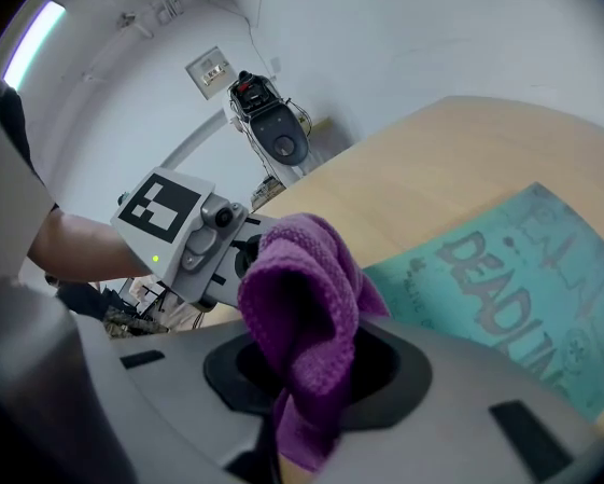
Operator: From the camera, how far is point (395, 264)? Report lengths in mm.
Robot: Approximately 123 mm.
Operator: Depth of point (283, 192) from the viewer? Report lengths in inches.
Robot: Close to 17.6 in.
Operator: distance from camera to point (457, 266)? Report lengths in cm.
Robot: It's 9.0 cm away.
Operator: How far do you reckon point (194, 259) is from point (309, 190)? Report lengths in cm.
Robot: It's about 30.0 cm.
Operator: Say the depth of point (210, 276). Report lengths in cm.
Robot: About 13.3 cm.
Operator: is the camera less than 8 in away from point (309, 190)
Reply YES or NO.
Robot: NO
